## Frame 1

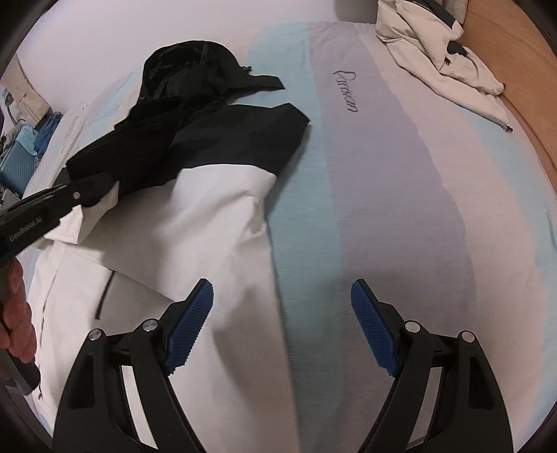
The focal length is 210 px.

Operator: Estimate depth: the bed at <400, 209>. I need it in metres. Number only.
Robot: 0.203
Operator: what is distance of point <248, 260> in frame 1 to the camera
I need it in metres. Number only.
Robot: 0.175
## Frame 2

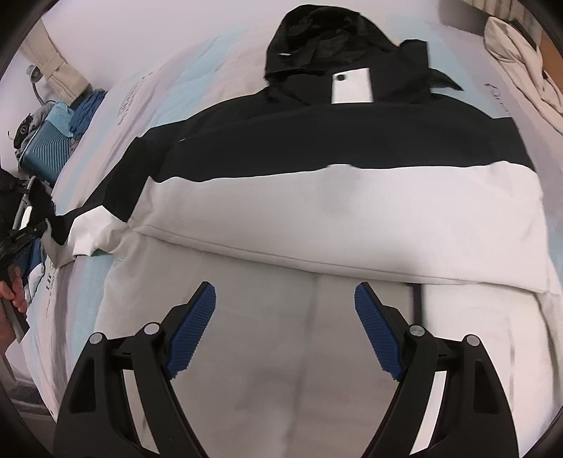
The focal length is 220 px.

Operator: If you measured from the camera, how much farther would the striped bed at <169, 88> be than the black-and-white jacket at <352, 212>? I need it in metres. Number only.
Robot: 0.275
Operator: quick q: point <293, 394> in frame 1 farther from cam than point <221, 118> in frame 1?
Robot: No
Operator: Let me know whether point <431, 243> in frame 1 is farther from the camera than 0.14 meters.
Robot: Yes
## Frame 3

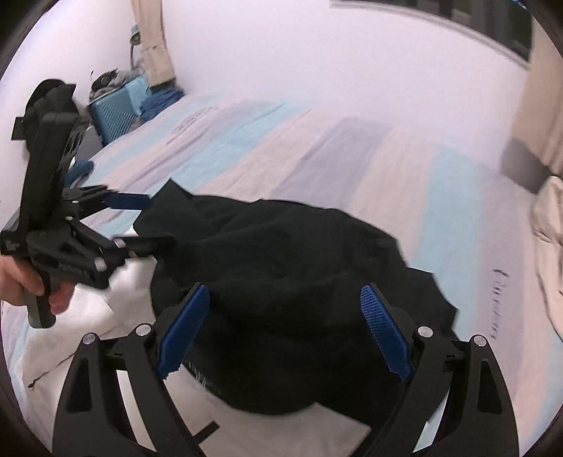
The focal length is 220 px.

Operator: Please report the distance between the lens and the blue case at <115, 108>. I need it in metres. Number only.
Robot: 0.733
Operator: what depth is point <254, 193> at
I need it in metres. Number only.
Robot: 0.410
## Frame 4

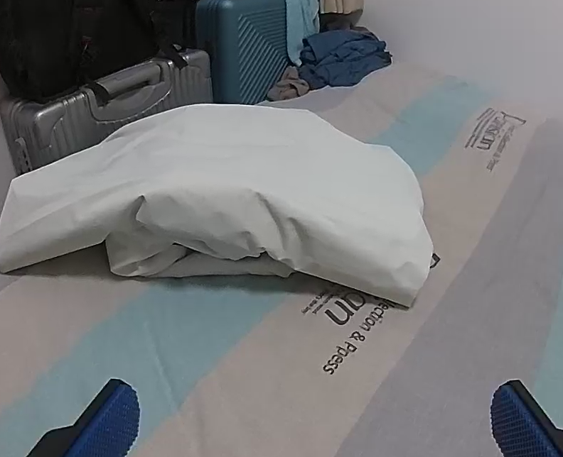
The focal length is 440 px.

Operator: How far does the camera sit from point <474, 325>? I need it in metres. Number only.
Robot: 0.473
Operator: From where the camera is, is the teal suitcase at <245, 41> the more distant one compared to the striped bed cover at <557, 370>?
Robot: Yes
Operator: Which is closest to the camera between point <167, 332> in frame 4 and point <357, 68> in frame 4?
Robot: point <167, 332> in frame 4
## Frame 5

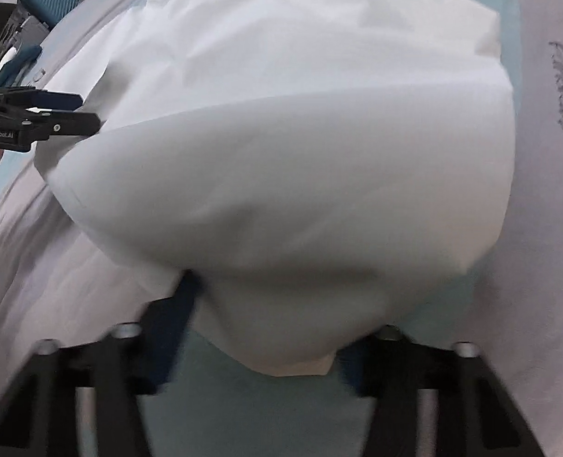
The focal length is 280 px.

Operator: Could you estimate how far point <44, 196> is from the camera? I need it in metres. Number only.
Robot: 0.292
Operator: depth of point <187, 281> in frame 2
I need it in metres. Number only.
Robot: 0.195
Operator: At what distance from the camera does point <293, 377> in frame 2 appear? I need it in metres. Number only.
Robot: 0.153
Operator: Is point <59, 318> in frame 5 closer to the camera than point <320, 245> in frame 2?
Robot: No
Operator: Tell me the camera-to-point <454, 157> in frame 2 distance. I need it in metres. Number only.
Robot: 0.177
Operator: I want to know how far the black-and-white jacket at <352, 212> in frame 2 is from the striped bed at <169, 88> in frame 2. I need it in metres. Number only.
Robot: 0.607
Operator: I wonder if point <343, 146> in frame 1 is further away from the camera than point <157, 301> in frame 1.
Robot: Yes
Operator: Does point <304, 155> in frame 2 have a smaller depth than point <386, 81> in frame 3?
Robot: Yes
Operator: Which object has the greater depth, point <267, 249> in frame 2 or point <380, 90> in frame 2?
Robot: point <380, 90> in frame 2
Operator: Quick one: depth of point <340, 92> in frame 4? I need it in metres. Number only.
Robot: 1.050
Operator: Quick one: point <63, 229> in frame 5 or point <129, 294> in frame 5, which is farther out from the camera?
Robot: point <63, 229> in frame 5
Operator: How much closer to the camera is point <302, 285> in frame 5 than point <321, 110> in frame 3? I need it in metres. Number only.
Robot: 0.548
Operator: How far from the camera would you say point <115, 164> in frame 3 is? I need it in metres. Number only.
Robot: 0.580
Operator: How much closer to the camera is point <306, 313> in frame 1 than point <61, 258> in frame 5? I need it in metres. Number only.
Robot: 0.077
